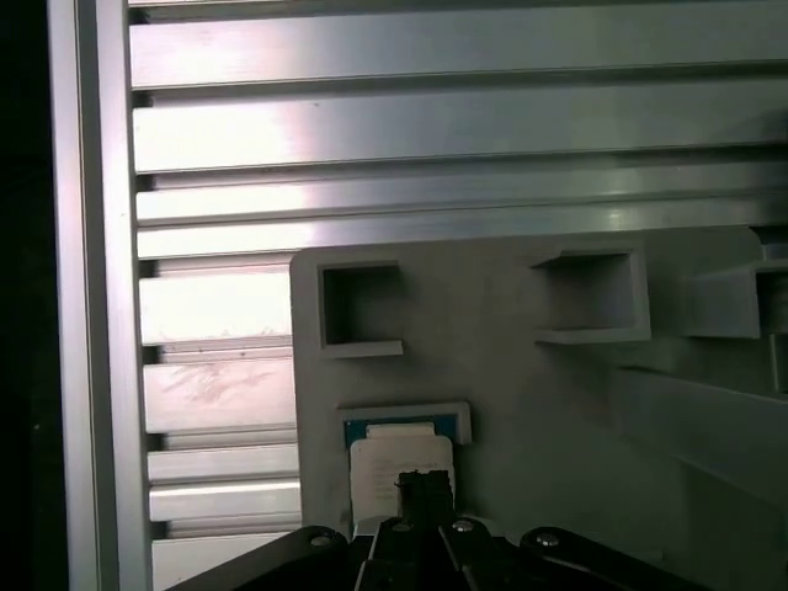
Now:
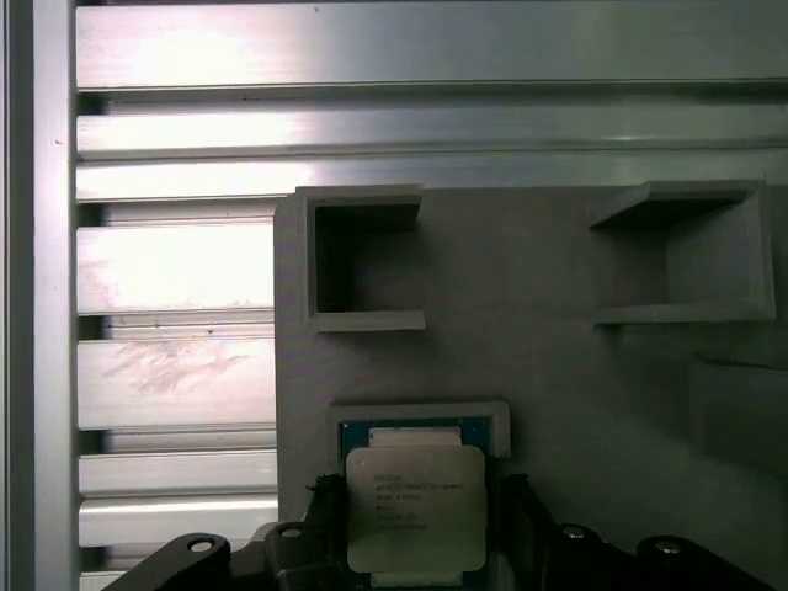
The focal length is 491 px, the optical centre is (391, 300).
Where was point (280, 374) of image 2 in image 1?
[298, 387]
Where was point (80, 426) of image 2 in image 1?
[148, 430]
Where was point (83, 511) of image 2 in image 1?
[152, 494]
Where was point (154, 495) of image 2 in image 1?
[205, 481]
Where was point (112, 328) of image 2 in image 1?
[166, 353]
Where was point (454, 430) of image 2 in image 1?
[429, 425]
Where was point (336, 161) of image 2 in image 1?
[335, 222]
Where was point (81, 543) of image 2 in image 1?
[152, 518]
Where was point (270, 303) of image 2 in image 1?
[288, 334]
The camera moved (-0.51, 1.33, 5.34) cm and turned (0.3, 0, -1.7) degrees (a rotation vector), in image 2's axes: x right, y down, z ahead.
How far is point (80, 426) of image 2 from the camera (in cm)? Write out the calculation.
Same point in image 1: (148, 430)
Lens distortion: small
Without the rotation = (148, 430) rotated by (-0.3, 0, 1.7) degrees = (144, 425)
Disparity in x = 144 - 80 = 64 px
Pixels from centre = 144 - 391 = -247 px
Depth = (focal length * move right - pixels from centre * move ahead) / disparity = (491 * (-0.51) - (-247) * 5.34) / 64 = (-250.41 - (-1318.98)) / 64 = 1068.57 / 64 = 16.7 cm
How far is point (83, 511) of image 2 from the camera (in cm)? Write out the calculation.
Same point in image 1: (152, 494)
Lens distortion: small
Without the rotation = (152, 494) rotated by (-0.3, 0, 1.7) degrees = (146, 490)
Disparity in x = 146 - 83 = 63 px
Pixels from centre = 146 - 391 = -245 px
Depth = (focal length * move right - pixels from centre * move ahead) / disparity = (491 * (-0.51) - (-245) * 5.34) / 63 = (-250.41 - (-1308.3)) / 63 = 1057.89 / 63 = 16.8 cm
